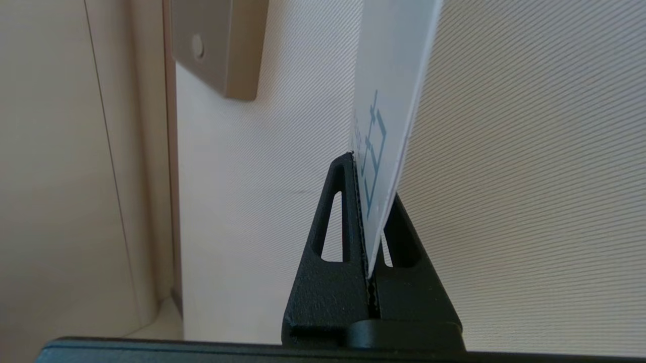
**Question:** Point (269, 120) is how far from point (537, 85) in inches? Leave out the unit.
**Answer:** 4.7

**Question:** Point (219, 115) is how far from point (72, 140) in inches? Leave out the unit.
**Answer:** 18.1

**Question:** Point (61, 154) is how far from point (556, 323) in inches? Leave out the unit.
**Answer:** 25.9

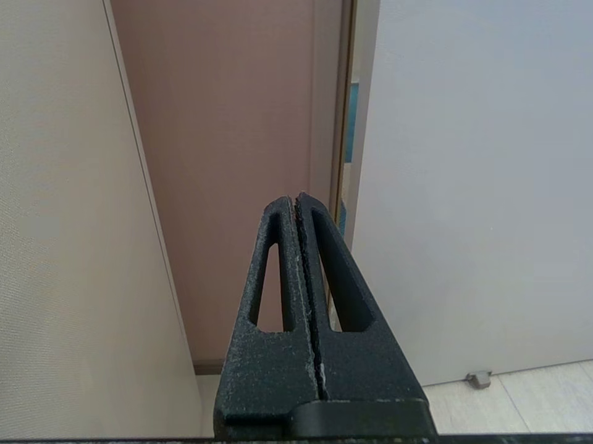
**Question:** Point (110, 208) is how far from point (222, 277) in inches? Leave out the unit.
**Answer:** 15.9

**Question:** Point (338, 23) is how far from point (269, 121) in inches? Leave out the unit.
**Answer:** 6.6

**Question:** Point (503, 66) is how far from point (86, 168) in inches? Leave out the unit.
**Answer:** 19.4

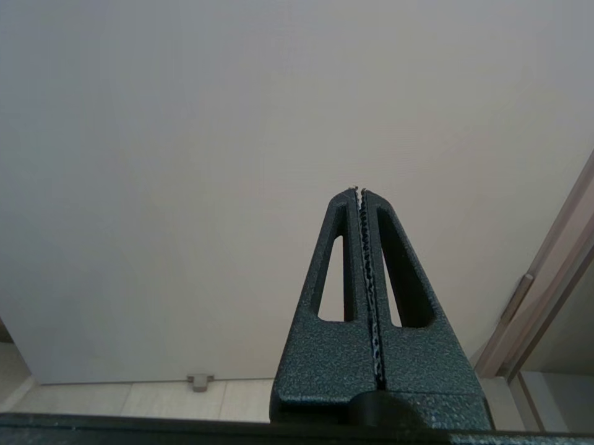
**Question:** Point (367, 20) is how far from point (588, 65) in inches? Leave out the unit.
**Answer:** 11.2

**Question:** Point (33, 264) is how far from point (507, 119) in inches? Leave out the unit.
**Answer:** 29.3

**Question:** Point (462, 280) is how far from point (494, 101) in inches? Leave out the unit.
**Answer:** 13.2

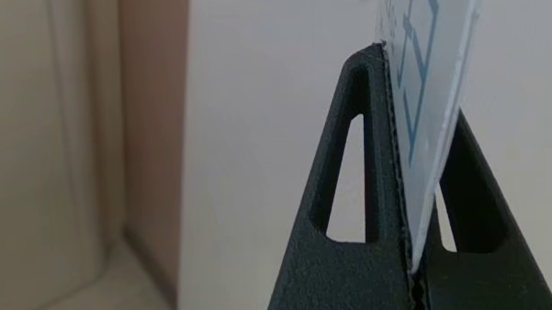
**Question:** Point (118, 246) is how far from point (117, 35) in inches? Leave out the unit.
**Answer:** 17.3

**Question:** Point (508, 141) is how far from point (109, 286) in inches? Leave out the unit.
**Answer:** 35.1

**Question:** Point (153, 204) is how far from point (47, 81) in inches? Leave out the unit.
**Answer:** 11.0

